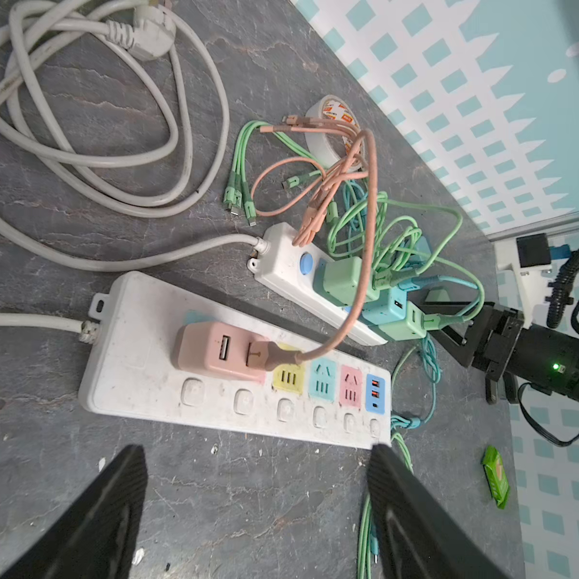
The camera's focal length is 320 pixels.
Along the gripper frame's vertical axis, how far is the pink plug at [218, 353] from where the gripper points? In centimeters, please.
2.3 cm down
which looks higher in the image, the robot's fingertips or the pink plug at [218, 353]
the pink plug at [218, 353]
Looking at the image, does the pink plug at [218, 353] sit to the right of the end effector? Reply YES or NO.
NO
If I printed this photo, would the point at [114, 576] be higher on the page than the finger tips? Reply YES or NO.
NO
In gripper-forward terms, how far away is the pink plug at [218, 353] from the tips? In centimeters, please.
7.6 cm
